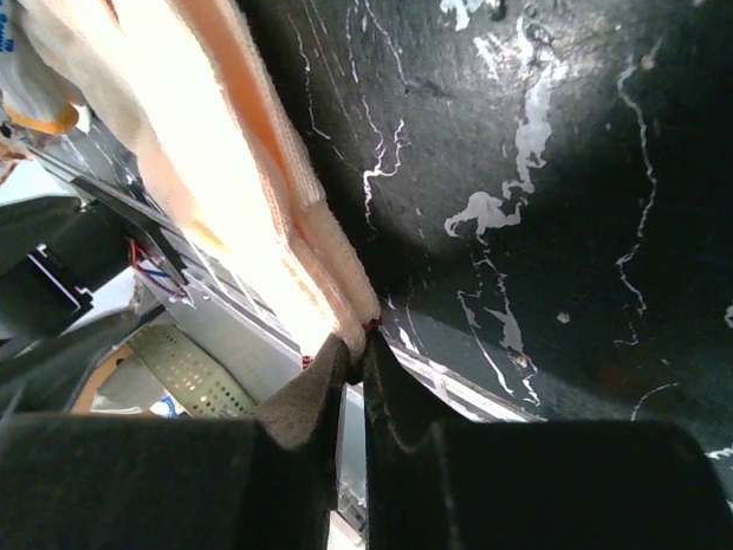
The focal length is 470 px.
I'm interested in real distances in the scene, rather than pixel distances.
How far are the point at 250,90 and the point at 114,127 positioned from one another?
0.342 feet

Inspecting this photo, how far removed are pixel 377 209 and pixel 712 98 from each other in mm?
81

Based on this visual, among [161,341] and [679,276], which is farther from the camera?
[161,341]

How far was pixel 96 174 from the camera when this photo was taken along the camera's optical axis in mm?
396

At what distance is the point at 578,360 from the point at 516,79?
2.70 inches

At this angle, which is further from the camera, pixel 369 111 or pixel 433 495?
pixel 369 111

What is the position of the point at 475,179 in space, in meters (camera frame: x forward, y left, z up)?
(0.094, -0.022, 0.019)

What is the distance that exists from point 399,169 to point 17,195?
718 mm

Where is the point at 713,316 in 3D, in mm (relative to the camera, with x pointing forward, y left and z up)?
(77, -58, -7)

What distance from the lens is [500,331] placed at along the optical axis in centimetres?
12.5

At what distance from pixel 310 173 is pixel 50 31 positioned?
133mm

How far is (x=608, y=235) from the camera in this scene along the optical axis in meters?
0.081

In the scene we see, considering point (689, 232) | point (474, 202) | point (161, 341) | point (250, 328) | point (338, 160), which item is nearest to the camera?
point (689, 232)

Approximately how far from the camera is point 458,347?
149mm

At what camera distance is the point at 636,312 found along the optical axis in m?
0.088

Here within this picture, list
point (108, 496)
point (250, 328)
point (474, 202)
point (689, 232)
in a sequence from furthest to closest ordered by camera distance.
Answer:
point (250, 328)
point (474, 202)
point (689, 232)
point (108, 496)

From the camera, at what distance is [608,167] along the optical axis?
0.072m

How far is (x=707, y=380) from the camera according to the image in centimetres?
8.7

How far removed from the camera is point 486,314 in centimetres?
12.5

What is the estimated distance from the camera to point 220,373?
74.3cm

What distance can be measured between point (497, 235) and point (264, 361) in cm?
36.3

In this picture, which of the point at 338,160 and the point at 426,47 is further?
the point at 338,160

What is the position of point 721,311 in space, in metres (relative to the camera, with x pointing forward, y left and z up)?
(0.075, -0.058, -0.006)
